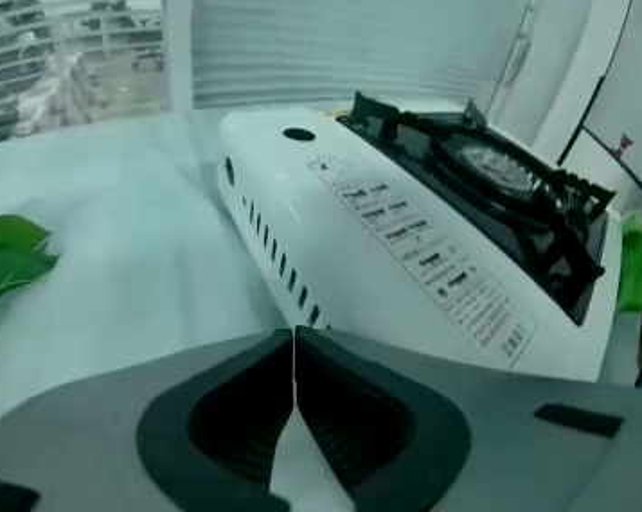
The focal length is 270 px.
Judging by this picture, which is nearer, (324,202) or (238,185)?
(324,202)

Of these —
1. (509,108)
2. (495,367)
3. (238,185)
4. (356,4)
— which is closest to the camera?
(495,367)

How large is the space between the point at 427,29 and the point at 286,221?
2.176ft

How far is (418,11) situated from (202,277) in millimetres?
665

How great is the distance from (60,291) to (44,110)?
1.025 feet

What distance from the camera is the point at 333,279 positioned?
0.386ft

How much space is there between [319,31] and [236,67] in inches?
6.57

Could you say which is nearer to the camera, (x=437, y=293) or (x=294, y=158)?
(x=437, y=293)

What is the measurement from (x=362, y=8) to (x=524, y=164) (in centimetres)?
40.9

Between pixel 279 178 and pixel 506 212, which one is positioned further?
pixel 506 212

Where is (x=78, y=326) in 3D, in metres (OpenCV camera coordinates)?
(-0.147, 0.052, 0.133)

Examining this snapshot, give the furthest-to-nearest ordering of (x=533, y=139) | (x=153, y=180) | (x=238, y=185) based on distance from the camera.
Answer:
(x=533, y=139)
(x=153, y=180)
(x=238, y=185)

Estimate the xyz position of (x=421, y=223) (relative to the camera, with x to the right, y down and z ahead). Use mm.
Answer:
(50, -15, 133)

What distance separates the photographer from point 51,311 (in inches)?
5.11

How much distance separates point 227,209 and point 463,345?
0.601ft

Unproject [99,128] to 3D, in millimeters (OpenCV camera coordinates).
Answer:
(-293, -158, 260)

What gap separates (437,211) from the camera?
144mm

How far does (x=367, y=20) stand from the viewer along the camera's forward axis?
399mm

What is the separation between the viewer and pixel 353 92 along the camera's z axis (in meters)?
0.52

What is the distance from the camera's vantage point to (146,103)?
0.998ft

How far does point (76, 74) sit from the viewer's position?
8.64 inches

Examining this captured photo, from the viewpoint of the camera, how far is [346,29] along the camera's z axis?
1.290 ft

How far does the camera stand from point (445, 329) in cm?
9.7
